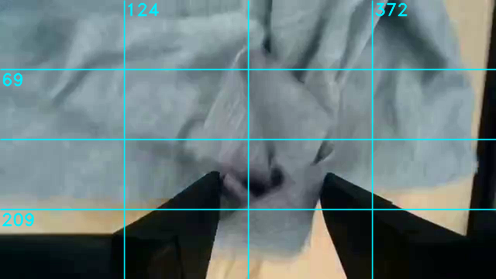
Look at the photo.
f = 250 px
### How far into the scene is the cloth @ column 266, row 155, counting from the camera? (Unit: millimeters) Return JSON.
{"result_mm": 119}

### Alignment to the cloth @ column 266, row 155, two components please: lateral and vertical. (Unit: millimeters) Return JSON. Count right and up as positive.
{"right_mm": -2, "up_mm": 9}

